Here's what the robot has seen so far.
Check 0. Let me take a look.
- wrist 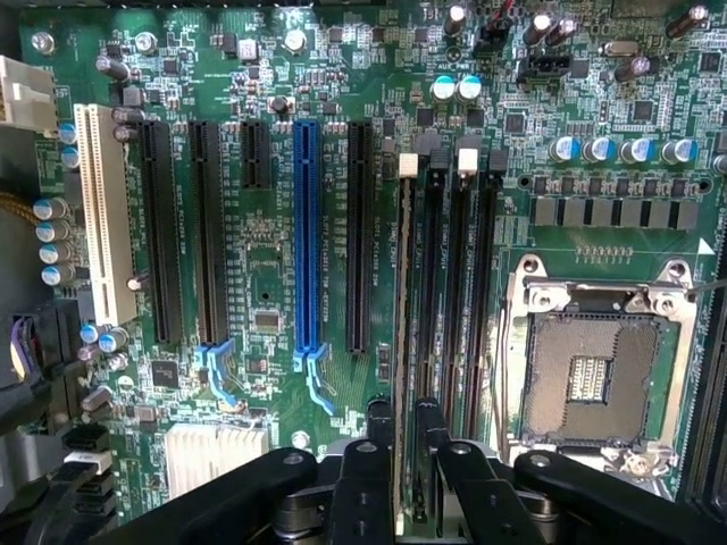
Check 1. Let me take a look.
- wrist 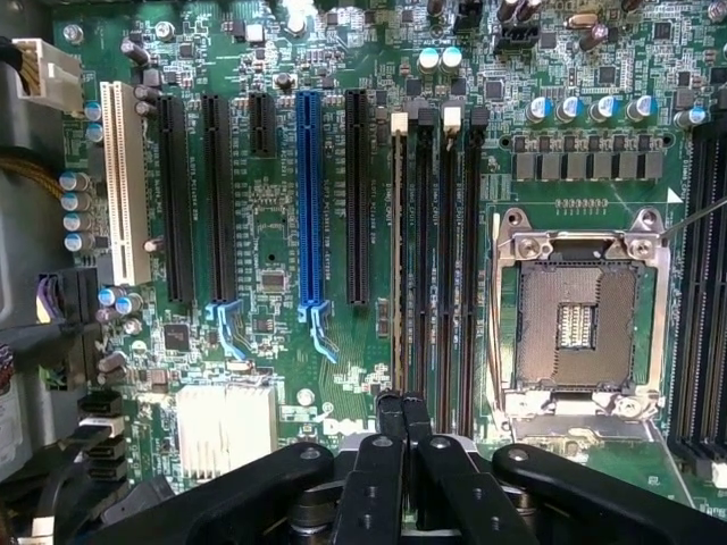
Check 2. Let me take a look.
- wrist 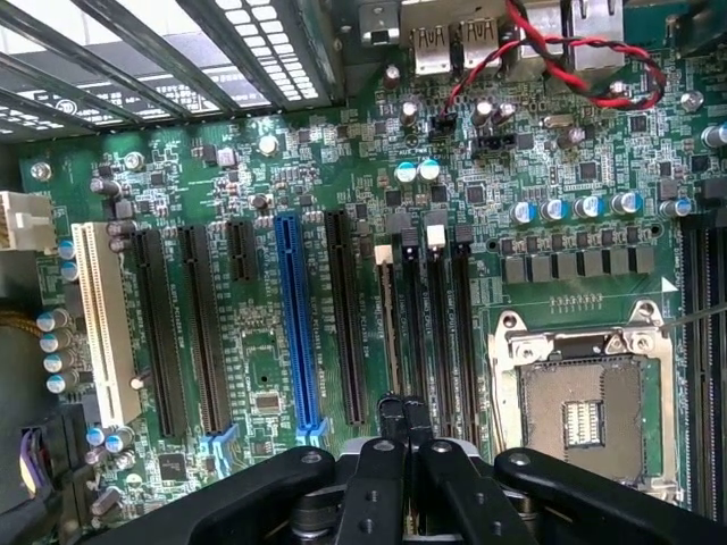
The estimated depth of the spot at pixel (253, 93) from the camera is 16 centimeters.
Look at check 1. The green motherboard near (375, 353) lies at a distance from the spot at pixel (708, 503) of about 17 centimeters.
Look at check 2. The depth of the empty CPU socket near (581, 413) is 19 centimeters.
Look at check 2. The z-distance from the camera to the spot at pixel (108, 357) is 18 centimeters.
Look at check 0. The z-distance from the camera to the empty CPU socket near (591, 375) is 18 centimeters.
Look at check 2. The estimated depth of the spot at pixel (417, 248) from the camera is 17 centimeters.
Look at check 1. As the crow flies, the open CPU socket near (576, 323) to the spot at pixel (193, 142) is 19 centimeters.
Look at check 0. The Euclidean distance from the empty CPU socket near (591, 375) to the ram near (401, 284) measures 9 centimeters.
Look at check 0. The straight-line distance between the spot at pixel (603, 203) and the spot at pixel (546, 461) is 11 centimeters.
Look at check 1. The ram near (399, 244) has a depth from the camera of 19 centimeters.
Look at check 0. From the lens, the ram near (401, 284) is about 18 centimeters away.
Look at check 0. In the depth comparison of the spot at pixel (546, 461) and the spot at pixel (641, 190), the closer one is the spot at pixel (546, 461).
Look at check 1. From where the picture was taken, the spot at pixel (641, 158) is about 18 centimeters away.
